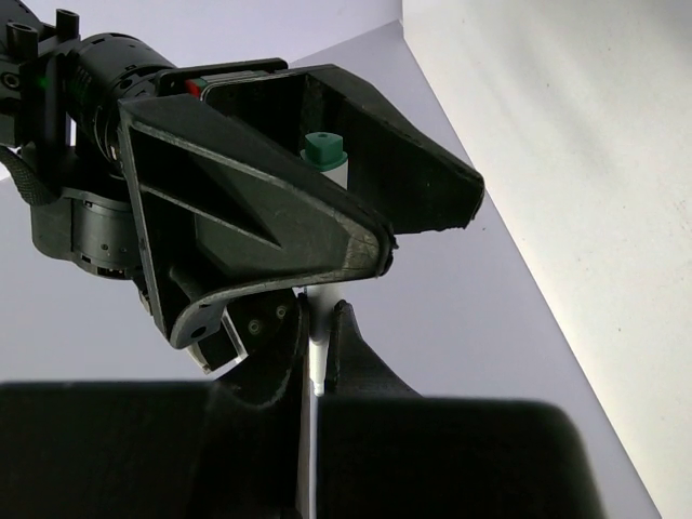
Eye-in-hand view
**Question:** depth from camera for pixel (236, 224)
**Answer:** ~11.9cm.

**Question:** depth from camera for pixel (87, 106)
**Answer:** ~18.5cm.

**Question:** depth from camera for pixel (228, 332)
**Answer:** ~22.5cm.

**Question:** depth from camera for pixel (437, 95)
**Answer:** ~71.9cm.

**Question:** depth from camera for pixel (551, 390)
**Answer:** ~56.3cm.

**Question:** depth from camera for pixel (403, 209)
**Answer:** ~13.4cm.

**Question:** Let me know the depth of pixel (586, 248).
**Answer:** ~43.7cm.

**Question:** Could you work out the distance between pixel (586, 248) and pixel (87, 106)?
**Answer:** ~44.7cm.

